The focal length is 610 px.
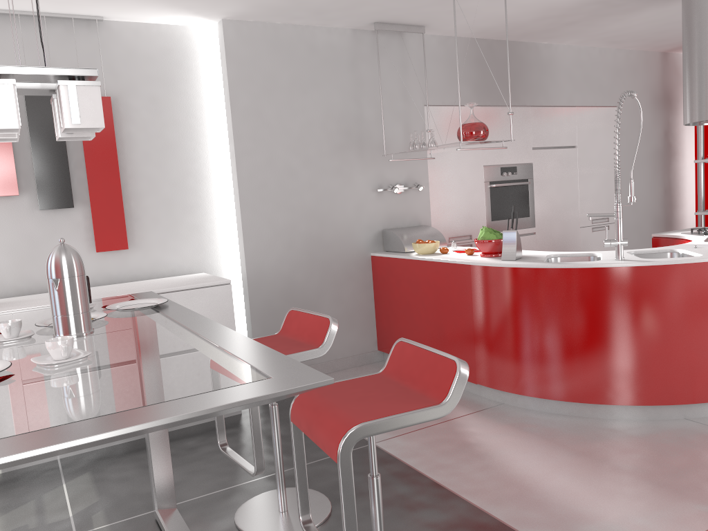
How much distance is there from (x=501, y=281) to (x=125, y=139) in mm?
2627

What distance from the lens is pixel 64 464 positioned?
3.37m

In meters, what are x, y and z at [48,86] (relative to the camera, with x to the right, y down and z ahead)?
(-0.87, -0.51, 1.75)

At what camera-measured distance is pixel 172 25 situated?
4.21m

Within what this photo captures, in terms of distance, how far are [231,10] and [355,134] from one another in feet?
4.15

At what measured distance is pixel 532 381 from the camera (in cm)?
358

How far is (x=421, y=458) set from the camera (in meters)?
3.10

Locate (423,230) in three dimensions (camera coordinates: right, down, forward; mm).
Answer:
(552, -278, 4875)

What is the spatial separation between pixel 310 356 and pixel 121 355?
3.48 ft

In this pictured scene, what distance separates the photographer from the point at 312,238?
15.1 ft

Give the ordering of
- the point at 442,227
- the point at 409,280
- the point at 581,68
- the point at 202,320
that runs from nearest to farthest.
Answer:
the point at 202,320, the point at 409,280, the point at 442,227, the point at 581,68

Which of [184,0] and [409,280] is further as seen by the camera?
[409,280]

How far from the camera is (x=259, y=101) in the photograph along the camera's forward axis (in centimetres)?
433

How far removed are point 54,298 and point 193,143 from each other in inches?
109

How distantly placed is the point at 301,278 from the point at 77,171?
66.3 inches

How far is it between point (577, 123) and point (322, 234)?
2946 millimetres

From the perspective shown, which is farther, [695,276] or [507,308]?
[507,308]

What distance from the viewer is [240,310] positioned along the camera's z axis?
4582 mm

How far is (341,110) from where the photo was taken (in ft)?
15.3

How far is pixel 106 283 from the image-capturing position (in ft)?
13.5

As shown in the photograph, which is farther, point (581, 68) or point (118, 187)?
point (581, 68)

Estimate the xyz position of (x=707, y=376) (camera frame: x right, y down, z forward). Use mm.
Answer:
(1895, 595, 3286)

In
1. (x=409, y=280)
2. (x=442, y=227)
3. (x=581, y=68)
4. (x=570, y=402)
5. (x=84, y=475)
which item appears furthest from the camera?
(x=581, y=68)
